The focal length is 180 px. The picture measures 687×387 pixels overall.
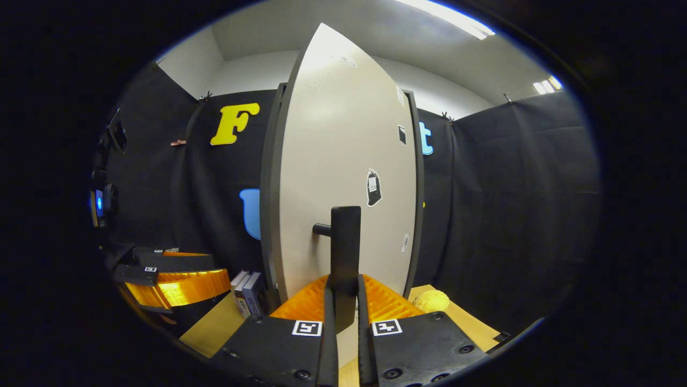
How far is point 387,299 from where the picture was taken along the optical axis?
9.1 cm

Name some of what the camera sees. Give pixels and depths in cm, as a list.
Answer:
- door handle (345,252): 11.9 cm

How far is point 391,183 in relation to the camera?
0.285 meters

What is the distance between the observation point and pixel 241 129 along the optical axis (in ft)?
2.437

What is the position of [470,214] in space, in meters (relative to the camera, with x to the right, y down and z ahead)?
(0.894, 0.136, 0.976)

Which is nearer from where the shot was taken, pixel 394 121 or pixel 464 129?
pixel 394 121

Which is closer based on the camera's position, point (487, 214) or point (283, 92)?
point (283, 92)

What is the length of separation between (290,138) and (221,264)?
1025mm

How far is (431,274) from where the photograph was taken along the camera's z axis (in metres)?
1.112

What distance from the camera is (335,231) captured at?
116 mm

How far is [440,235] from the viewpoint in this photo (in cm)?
111.9

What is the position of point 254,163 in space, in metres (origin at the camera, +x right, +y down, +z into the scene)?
(-0.456, -0.195, 0.766)

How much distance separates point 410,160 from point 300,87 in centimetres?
31.2

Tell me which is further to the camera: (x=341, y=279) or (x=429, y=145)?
(x=429, y=145)

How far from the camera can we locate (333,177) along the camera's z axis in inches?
6.77

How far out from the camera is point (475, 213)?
3.090 feet

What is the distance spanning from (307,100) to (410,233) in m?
0.367

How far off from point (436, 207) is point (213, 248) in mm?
1469
